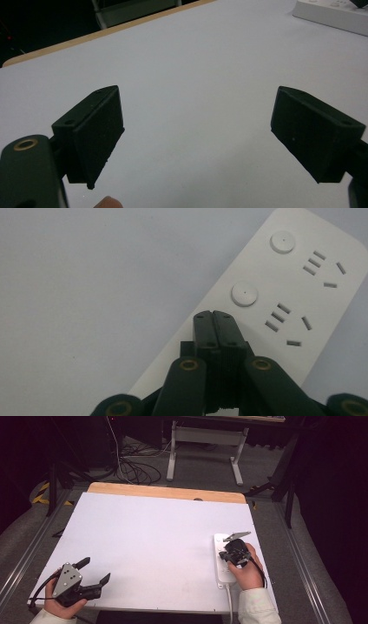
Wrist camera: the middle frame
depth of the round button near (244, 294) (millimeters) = 117
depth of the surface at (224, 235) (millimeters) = 166
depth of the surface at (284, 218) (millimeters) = 134
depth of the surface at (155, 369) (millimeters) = 89
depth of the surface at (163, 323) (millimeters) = 146
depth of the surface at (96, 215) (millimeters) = 171
